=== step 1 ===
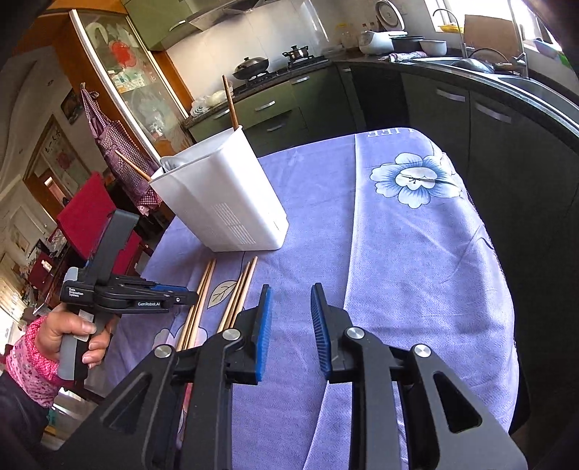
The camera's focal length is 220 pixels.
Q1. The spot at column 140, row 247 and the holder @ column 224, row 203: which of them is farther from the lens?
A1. The spot at column 140, row 247

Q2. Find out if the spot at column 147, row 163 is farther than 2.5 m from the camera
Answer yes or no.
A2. No

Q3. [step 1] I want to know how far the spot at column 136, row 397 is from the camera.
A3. 0.043 m

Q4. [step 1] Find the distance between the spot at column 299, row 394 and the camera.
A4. 0.168 m

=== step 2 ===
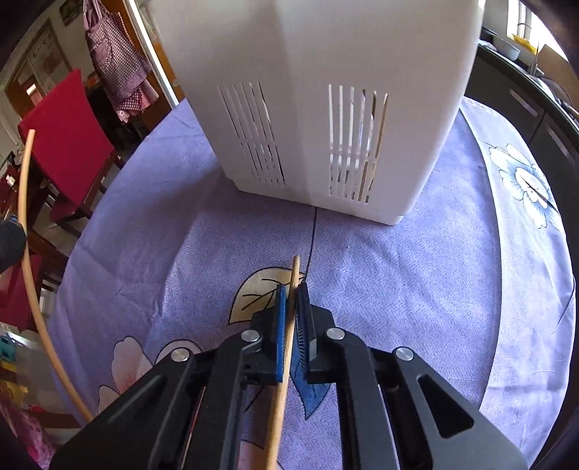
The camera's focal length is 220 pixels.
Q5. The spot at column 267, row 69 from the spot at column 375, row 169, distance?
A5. 0.073 m

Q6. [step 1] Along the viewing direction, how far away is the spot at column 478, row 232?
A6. 0.186 m

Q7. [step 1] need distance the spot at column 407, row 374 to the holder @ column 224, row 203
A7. 0.232 m

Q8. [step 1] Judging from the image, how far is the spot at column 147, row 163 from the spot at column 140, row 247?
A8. 0.572 m

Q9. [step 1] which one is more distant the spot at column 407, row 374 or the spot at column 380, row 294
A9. The spot at column 380, row 294

